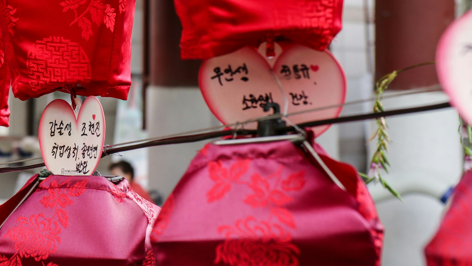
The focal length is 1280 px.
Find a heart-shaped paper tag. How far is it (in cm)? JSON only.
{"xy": [274, 83], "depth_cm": 121.9}
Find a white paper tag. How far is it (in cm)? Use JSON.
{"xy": [72, 137], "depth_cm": 146.5}
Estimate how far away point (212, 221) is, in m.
1.177
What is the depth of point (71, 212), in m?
1.403
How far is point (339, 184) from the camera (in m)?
1.172
